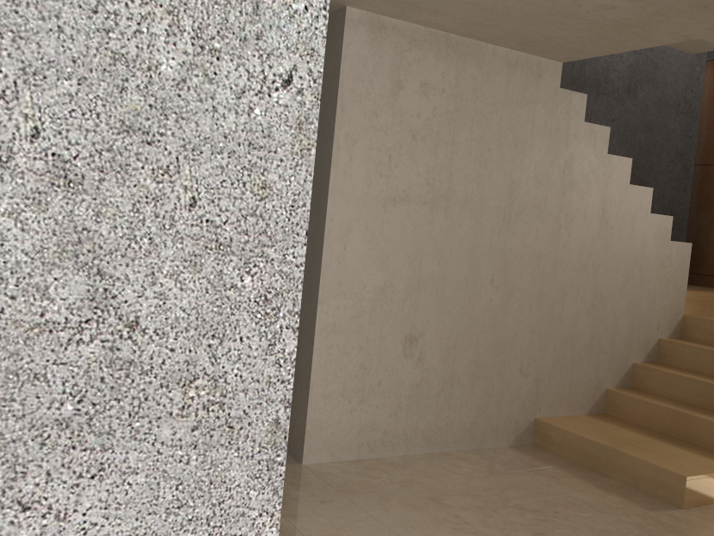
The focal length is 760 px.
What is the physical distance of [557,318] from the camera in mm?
5074

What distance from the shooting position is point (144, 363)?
1.53 ft

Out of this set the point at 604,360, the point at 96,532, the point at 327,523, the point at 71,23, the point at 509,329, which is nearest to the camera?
the point at 71,23

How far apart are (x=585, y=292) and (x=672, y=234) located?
6.89ft

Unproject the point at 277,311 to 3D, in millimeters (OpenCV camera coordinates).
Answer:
(-53, 29, 509)

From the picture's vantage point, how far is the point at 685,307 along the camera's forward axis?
572 cm

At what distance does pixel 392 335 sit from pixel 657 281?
7.52 feet

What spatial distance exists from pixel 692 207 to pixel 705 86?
3.57ft

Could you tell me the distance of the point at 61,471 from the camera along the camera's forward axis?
1.48 ft

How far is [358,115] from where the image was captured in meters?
4.16

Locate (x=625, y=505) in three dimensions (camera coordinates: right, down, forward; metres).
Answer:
(1.42, 1.26, 4.06)

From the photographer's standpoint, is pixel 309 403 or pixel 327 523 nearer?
pixel 327 523

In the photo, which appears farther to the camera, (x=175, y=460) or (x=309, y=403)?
(x=309, y=403)

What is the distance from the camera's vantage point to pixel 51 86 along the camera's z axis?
425mm

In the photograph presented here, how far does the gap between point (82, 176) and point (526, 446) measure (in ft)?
16.1

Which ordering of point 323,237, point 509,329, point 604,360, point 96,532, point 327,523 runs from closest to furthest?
point 96,532, point 327,523, point 323,237, point 509,329, point 604,360

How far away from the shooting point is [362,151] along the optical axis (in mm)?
4197

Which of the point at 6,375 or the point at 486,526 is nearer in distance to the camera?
the point at 6,375

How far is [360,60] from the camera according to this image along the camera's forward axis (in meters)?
4.13

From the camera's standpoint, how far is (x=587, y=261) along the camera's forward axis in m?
5.16

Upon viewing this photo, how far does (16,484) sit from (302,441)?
3880 mm

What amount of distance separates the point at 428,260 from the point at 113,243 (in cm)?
408

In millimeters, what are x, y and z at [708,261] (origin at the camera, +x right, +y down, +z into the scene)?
(3084, -53, 6674)
